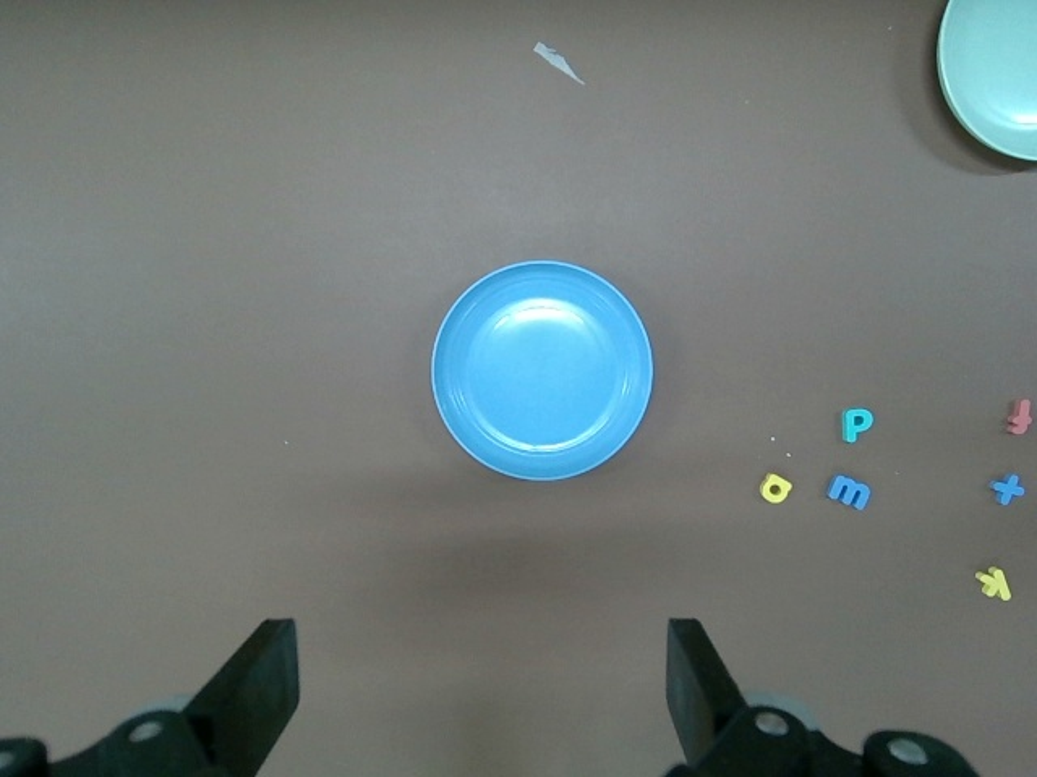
[request] Tell me if the blue plate at (x=541, y=355) is wider than 0.4 m. (yes/no)
[reply] no
[request] How far back from the lens is the blue plate at (x=541, y=355), in m? No need to be exact.
[reply] 0.58 m
